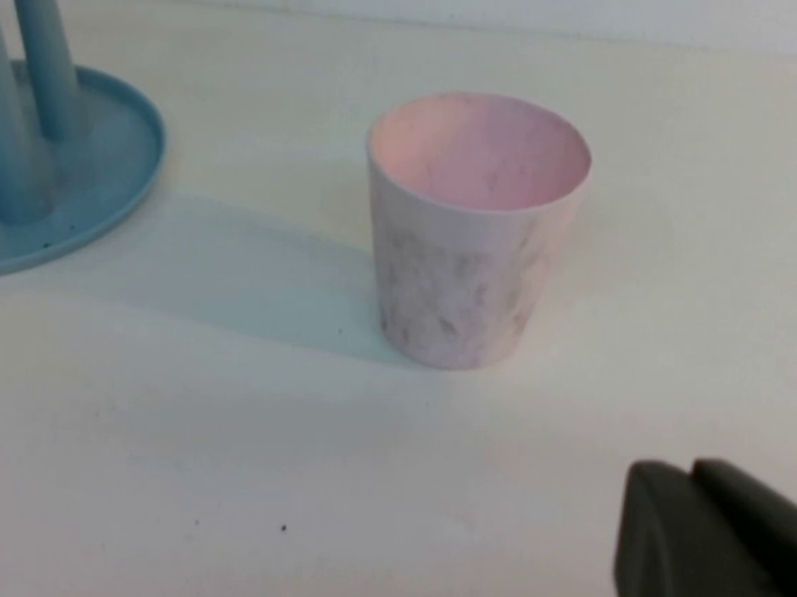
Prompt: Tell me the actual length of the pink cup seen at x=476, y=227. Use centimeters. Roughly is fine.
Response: Approx. 11 centimeters.

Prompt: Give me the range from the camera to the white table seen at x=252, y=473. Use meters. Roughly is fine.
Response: Approx. 0.30 meters.

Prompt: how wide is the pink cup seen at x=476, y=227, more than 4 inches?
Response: No.

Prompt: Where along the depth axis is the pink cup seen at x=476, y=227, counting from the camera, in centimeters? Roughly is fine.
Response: Approx. 28 centimeters.

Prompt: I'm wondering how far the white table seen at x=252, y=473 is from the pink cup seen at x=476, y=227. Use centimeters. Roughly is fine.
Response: Approx. 12 centimeters.

